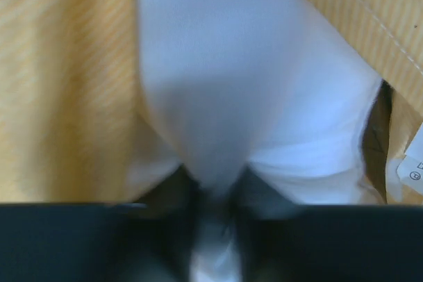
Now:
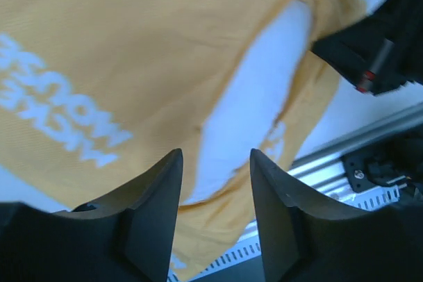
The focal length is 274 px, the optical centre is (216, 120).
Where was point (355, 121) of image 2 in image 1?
out of view
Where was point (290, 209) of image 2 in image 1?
on the gripper
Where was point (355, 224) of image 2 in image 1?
on the gripper
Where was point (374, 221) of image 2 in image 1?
on the gripper
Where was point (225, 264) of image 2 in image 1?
out of view
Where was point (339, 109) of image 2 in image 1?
out of view
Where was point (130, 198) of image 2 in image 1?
on the gripper
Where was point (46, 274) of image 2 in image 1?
on the gripper
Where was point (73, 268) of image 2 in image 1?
on the gripper
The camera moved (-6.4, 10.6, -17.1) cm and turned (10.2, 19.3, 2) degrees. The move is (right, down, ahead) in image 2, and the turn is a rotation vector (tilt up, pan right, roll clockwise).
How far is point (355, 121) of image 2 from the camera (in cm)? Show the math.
Match in image 1: out of view, so can't triangulate
Depth ≈ 42.2 cm
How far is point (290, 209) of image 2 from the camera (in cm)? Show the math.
Match in image 1: it moves with the camera, so can't triangulate
Depth ≈ 7.1 cm
